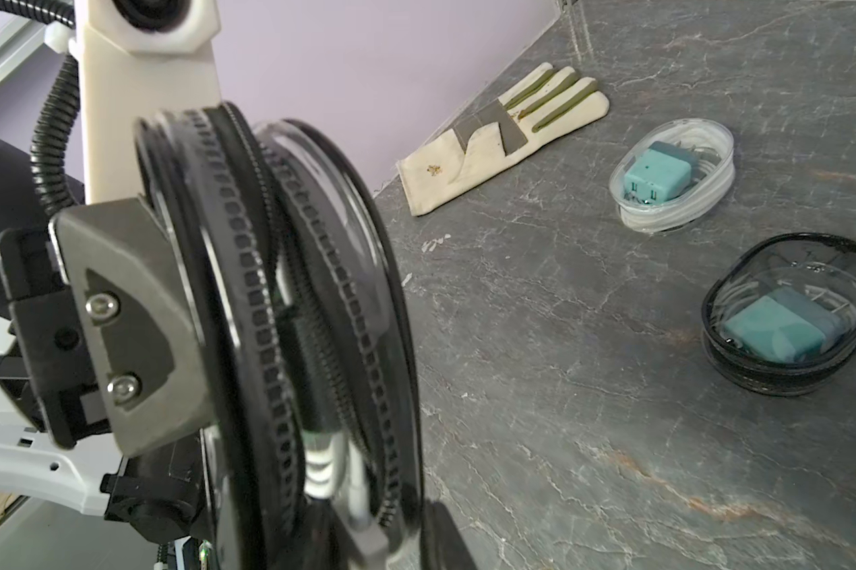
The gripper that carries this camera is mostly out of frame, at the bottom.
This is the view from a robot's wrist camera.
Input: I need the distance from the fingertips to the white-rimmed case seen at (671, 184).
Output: I'd put it at 403 millimeters.
